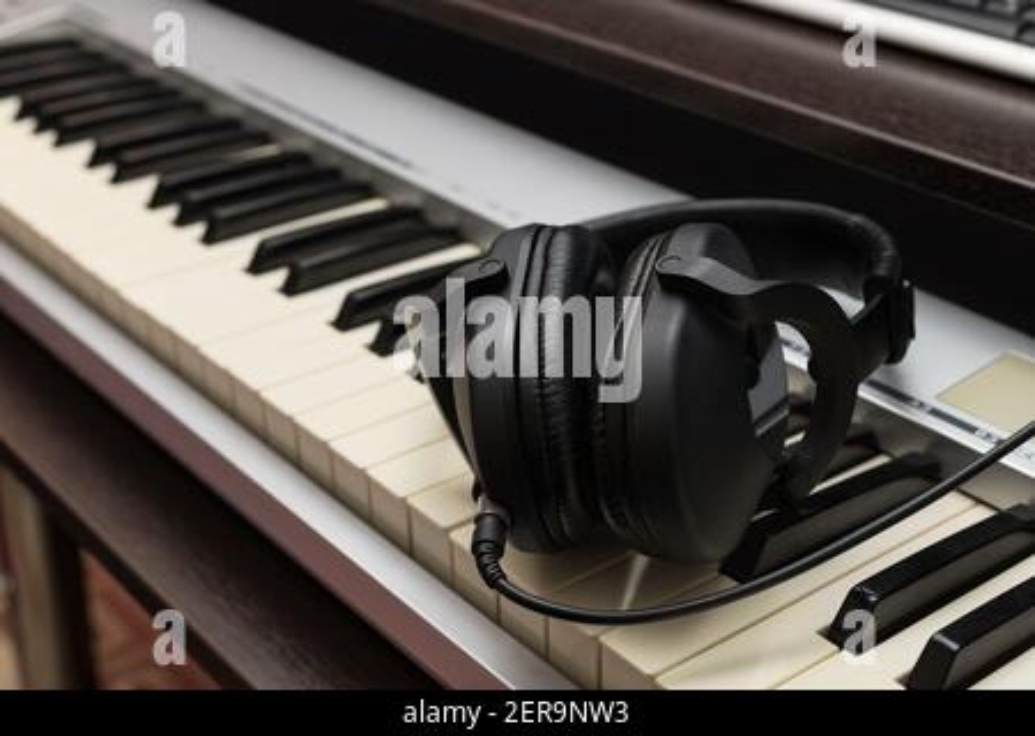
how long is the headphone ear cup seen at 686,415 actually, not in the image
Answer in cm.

9.6 cm or so.

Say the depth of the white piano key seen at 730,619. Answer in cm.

Looks like 68.6 cm.

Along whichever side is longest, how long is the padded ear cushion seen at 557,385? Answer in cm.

Roughly 9.3 cm.

